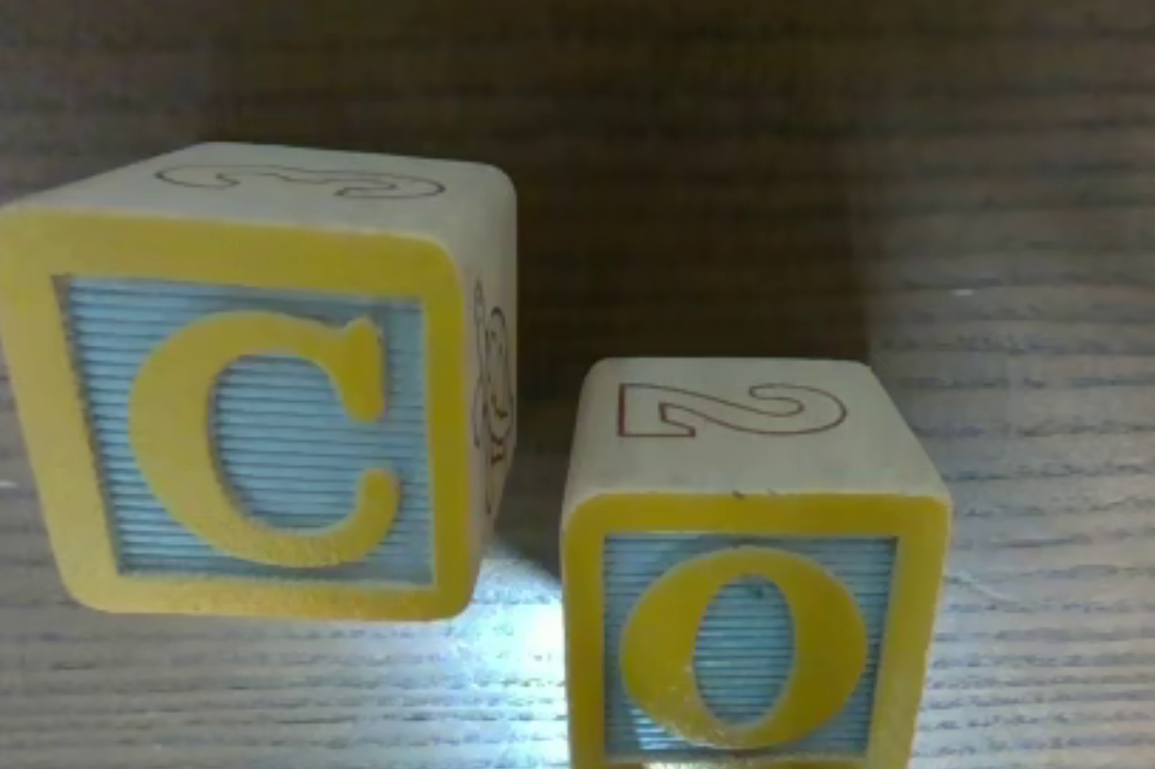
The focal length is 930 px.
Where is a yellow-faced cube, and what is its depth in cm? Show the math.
Location: (759, 506)
Opposite edges: (563, 576), (940, 576)
Apparent size = 940 - 563 = 377 px
True size: about 2.9 cm
Depth = focal length * true size / apparent size = 930 * 2.9 / 377 = 7.2 cm
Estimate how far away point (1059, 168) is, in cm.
8.9
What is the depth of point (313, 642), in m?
0.11
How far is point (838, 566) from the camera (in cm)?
7.2
